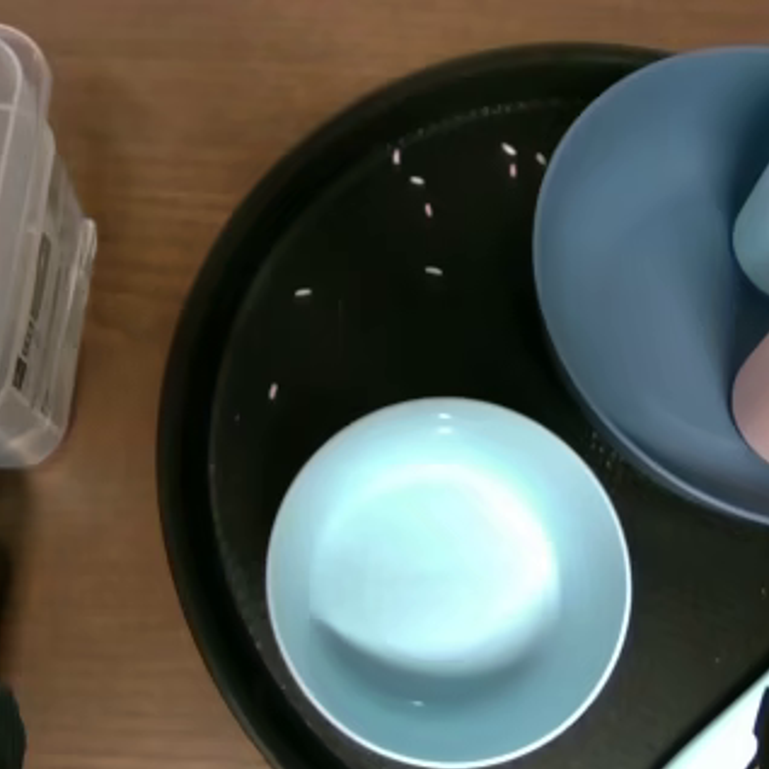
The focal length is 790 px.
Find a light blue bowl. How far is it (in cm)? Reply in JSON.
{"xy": [448, 552], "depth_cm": 30.1}
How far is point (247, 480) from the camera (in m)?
0.306
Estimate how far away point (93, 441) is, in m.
0.311
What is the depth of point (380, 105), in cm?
34.0
